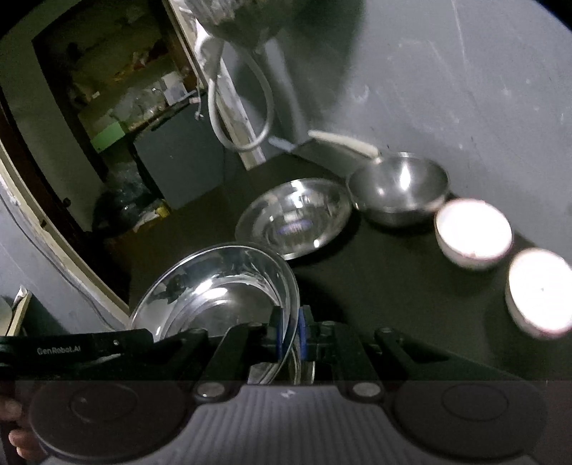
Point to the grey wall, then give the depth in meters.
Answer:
[465, 89], 0.204 meters

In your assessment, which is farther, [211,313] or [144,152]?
[144,152]

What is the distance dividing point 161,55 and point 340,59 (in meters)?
1.742

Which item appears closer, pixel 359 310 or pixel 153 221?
pixel 359 310

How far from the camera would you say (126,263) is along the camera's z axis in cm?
160.8

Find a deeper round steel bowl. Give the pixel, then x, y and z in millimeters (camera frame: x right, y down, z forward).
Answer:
[399,188], at (141, -75, 315)

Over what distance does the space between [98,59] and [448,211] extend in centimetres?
217.8

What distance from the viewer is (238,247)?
211 millimetres

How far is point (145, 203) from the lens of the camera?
1.506 meters

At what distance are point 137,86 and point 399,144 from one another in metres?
1.896

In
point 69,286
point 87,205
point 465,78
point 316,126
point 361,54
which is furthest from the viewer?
point 87,205

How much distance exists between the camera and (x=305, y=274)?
0.294 meters

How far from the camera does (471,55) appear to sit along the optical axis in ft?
0.549

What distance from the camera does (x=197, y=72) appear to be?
1.457 m

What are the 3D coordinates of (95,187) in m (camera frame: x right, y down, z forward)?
(-1.438, -0.439, 1.541)

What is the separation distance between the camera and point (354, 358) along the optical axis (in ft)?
0.234

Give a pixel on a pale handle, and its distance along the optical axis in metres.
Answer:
[341, 141], 0.490 metres

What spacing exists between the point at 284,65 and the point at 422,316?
593mm

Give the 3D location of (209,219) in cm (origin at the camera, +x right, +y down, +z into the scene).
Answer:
(-14.1, -4.7, 45.2)

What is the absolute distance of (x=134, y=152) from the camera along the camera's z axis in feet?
4.787
